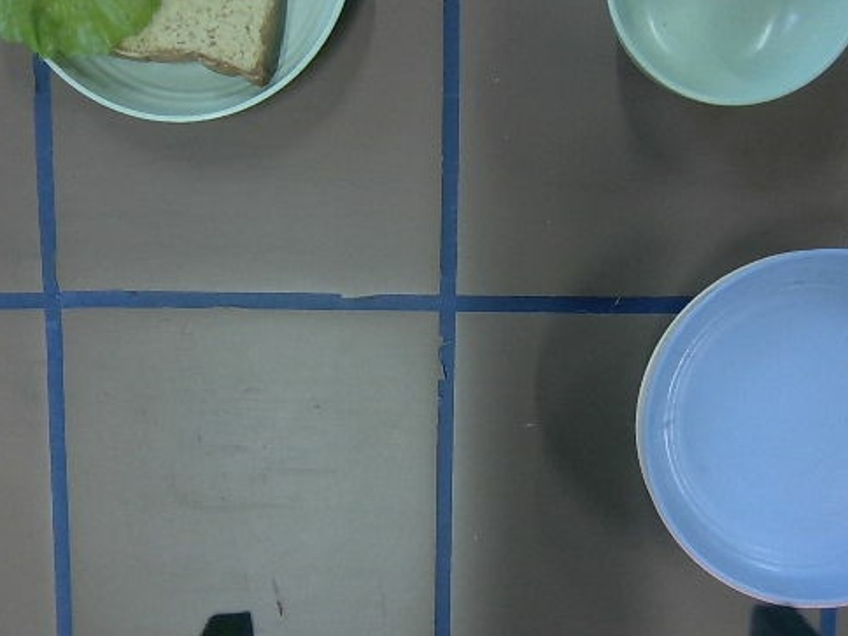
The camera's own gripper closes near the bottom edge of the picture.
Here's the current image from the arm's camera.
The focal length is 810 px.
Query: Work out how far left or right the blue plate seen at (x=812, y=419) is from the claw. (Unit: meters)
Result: right: 0.215
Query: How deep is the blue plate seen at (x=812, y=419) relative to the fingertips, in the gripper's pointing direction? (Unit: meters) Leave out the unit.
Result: 0.327
